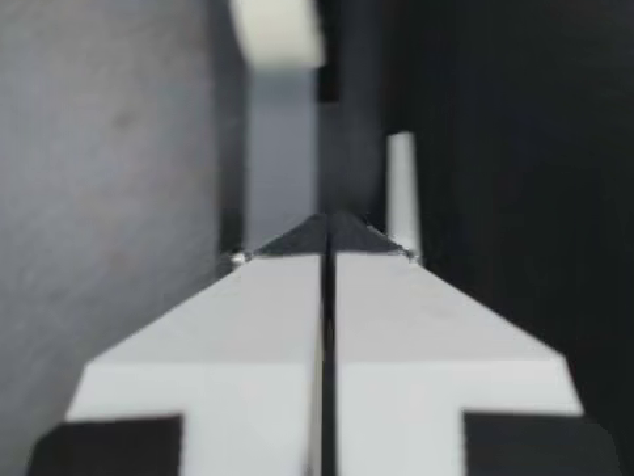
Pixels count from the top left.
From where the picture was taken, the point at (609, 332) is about 27 centimetres away.
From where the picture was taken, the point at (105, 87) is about 30 centimetres away.
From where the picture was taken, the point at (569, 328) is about 27 centimetres away.
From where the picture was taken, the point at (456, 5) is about 28 centimetres away.
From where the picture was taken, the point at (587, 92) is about 27 centimetres away.
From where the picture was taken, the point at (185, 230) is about 30 centimetres away.
